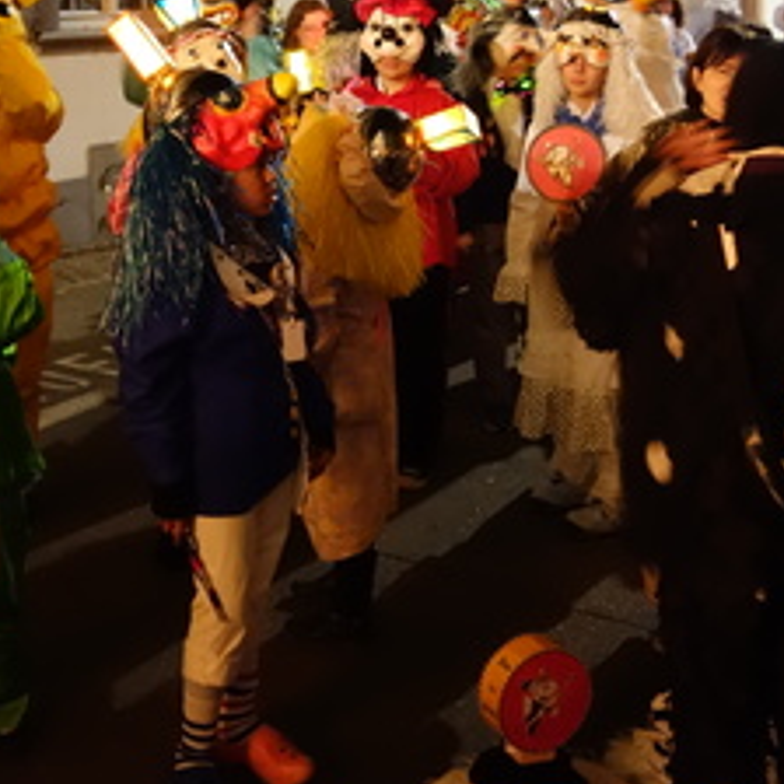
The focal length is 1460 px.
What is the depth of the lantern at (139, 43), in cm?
315.0
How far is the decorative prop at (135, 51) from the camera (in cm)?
315.0
